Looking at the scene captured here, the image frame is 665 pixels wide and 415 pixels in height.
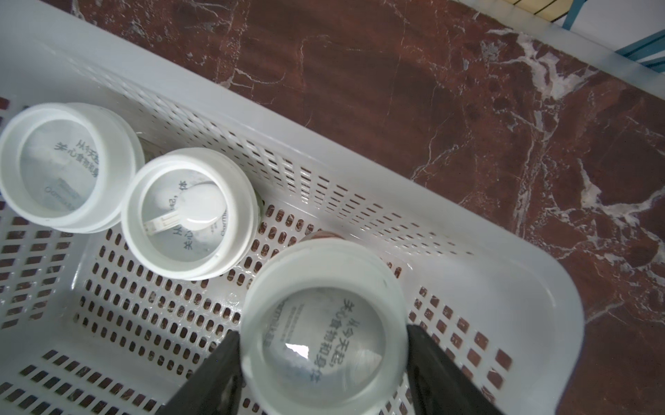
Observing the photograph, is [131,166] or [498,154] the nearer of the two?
[131,166]

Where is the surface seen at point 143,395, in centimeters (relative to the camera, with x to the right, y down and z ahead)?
(-15.7, 15.5, 20.1)

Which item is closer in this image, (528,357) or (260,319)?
(260,319)

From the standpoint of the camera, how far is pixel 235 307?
210mm

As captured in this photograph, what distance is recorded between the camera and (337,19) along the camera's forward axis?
20.7 cm

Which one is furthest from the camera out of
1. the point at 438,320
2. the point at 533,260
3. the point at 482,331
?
the point at 438,320

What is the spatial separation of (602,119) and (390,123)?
187 millimetres

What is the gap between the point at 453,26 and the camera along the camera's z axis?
0.20m

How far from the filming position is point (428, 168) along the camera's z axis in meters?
0.21

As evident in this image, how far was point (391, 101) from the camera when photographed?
0.682 ft

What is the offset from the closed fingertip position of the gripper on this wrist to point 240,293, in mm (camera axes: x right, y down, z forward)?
(-78, 24, 114)

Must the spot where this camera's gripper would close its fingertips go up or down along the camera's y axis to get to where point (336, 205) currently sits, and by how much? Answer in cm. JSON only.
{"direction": "up", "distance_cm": 5.0}

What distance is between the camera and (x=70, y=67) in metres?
0.14

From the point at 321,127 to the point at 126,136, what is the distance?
13.6cm

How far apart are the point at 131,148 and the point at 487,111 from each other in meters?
0.27

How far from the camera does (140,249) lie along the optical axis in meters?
0.13

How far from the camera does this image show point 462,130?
0.21m

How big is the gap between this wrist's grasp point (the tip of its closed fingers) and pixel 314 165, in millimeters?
69

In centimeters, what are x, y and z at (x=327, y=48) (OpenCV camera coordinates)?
(0.1, -12.9, 20.7)

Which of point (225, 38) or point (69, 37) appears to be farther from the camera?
point (225, 38)

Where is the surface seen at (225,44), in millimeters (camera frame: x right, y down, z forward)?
(-90, -133, 208)

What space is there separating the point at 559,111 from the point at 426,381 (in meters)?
0.25

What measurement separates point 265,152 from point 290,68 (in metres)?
0.12

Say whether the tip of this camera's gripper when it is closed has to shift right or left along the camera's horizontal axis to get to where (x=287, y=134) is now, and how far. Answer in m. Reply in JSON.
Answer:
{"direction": "left", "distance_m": 0.018}

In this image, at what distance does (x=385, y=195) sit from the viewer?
0.11 metres

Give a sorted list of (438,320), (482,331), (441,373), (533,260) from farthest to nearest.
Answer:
1. (438,320)
2. (482,331)
3. (533,260)
4. (441,373)

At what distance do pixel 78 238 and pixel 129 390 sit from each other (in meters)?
0.13
